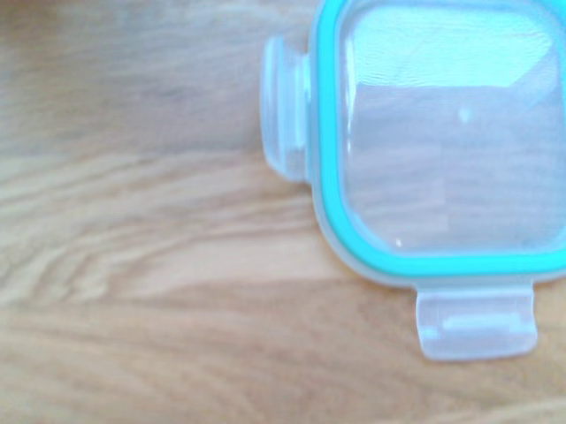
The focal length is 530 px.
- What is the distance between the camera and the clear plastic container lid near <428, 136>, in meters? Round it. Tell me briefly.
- 0.23 meters from the camera.
